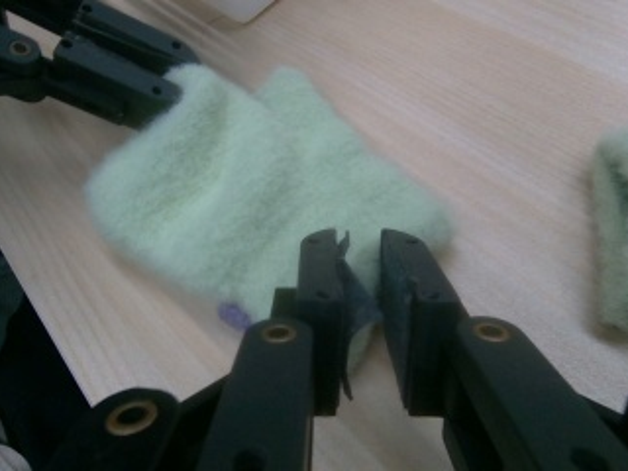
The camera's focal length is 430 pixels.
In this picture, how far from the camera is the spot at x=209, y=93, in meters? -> 0.127
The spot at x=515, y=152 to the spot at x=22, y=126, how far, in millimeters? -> 209
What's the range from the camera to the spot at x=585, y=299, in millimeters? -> 112
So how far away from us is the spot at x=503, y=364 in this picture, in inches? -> 2.4
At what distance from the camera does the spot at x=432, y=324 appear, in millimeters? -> 72
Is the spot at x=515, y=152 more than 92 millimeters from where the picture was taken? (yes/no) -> yes
